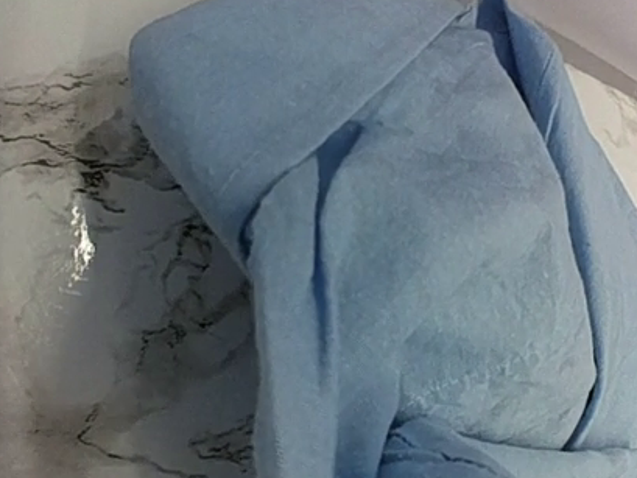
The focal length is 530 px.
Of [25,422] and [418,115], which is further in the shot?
[418,115]

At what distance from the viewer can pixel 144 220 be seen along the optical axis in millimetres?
135

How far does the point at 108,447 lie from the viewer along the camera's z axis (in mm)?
124

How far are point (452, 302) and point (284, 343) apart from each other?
57 millimetres

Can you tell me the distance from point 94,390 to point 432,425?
0.096 m

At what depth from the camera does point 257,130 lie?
0.419 ft

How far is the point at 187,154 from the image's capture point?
12.0 cm

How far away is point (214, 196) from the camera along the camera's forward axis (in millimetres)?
122

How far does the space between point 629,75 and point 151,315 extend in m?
0.378

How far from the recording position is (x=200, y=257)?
0.469ft

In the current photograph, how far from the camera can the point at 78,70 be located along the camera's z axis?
127 mm

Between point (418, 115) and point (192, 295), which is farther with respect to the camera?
point (418, 115)

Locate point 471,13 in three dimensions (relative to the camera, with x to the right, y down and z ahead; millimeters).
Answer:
(63, -94, 198)

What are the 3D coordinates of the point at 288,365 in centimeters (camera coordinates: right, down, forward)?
(-0.7, 3.0, 12.3)

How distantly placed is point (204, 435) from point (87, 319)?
0.149ft

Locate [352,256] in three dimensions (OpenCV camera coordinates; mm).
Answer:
(9, 4, 138)

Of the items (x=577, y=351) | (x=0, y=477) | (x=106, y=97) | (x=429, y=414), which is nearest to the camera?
(x=0, y=477)

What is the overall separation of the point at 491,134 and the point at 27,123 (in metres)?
0.150

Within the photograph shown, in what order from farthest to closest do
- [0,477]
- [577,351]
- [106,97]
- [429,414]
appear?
[577,351], [429,414], [106,97], [0,477]

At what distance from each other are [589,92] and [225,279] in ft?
0.800

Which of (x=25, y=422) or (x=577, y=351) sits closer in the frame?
(x=25, y=422)

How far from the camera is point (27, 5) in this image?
0.119 m

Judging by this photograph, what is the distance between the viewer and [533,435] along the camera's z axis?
18.2 cm
